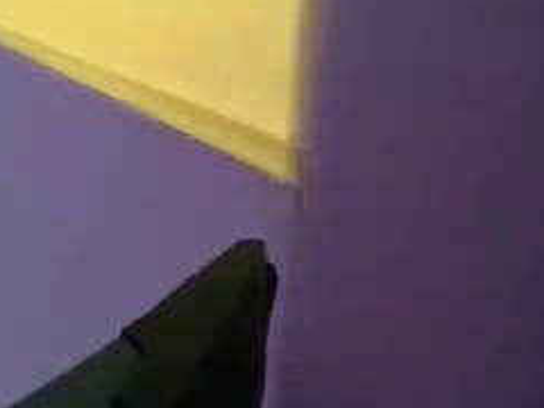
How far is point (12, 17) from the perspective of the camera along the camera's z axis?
1.189ft

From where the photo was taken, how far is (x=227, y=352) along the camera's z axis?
7.7 cm

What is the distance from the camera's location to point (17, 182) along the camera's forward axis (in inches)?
13.81

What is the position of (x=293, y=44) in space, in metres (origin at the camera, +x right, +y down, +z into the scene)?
(0.011, -0.079, 0.359)

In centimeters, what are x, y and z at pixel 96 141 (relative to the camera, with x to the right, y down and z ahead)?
(-8.3, -3.0, 35.3)

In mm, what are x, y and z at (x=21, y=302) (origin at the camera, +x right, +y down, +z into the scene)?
(-113, 44, 343)

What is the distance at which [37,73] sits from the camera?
0.358m

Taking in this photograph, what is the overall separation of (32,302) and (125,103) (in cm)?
10.2

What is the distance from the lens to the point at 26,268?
345 mm

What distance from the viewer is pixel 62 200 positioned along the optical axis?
0.349 metres

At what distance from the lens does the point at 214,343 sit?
7.3cm

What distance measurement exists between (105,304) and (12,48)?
5.27 inches

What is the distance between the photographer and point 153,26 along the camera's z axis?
1.185 feet

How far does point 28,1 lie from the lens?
36.4cm
